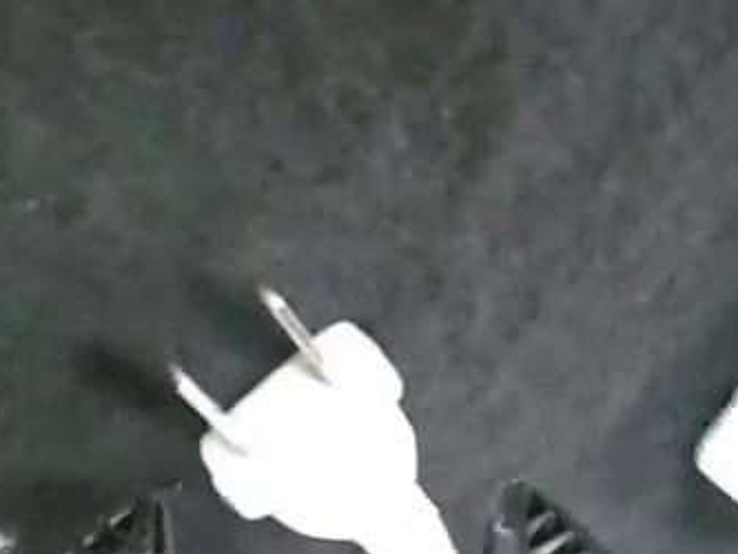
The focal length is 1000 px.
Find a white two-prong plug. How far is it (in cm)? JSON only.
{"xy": [304, 439], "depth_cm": 12.0}
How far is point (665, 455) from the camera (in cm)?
14.8
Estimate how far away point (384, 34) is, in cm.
10.7
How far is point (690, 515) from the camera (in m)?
0.156
